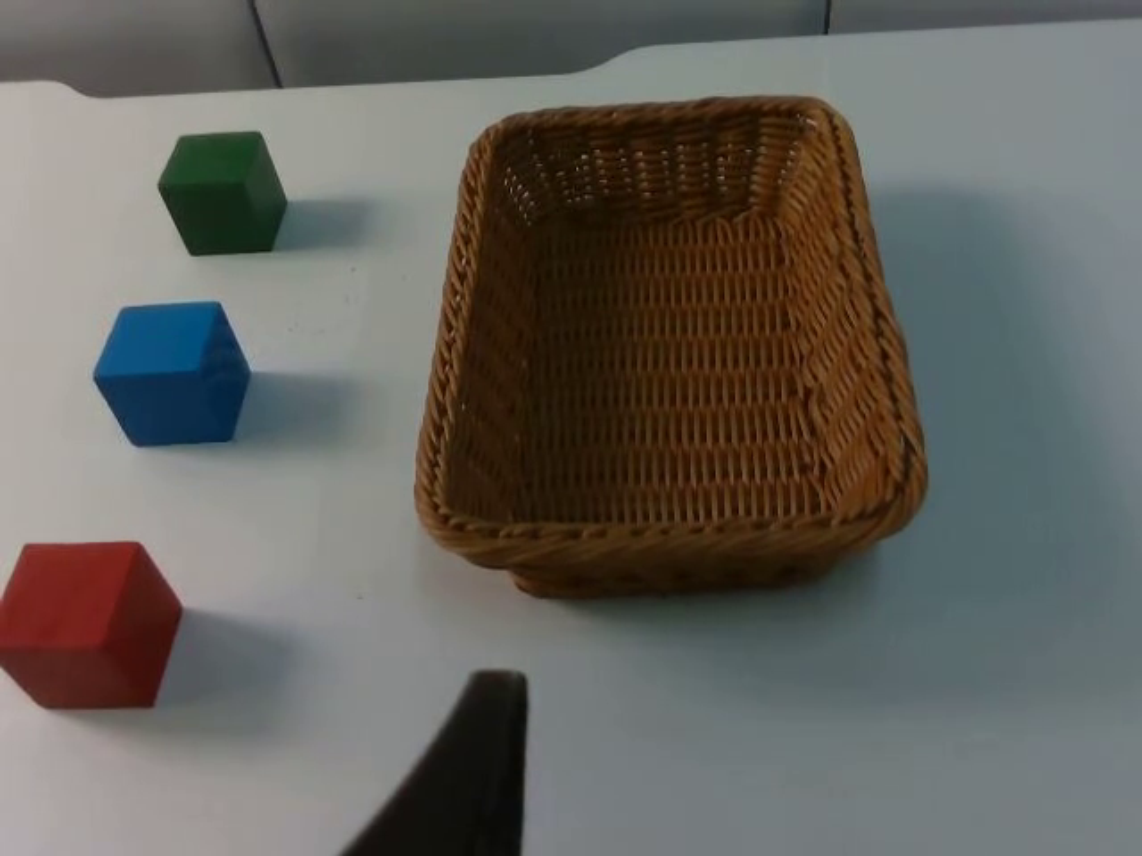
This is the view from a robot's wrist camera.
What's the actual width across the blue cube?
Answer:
3 inches
